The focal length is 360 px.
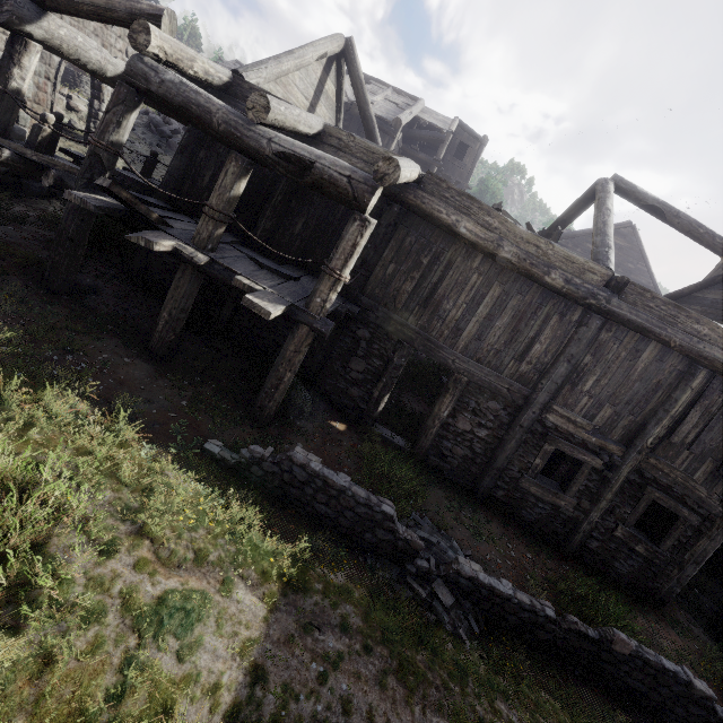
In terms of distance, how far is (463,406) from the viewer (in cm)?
836

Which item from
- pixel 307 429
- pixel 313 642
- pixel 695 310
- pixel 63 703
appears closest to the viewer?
pixel 63 703

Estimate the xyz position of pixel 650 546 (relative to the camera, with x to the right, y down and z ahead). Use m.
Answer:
(6.66, 4.26, 8.34)

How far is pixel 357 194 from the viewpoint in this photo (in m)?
5.57

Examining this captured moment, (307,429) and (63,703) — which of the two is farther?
(307,429)

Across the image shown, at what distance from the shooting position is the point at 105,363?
6.01 m

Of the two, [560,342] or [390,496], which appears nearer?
[390,496]

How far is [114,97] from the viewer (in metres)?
5.95

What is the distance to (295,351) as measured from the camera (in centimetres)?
636

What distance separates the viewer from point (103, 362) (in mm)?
6000

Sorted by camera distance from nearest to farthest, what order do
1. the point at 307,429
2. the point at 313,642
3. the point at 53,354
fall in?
1. the point at 313,642
2. the point at 53,354
3. the point at 307,429

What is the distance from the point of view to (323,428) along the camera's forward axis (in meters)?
7.84

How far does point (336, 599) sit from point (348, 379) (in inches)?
192

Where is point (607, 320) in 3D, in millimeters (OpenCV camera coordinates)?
(5130, -861, 7547)

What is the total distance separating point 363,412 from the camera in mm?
8789

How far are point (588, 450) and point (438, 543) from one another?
4426 millimetres

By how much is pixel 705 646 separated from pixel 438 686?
26.3ft

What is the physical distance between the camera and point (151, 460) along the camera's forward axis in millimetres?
4883

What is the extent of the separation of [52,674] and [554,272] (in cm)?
890

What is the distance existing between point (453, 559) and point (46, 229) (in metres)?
11.5

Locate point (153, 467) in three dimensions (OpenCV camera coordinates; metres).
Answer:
(-2.76, 1.40, 4.79)

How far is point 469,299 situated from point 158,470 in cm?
653

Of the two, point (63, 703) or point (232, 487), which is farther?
point (232, 487)
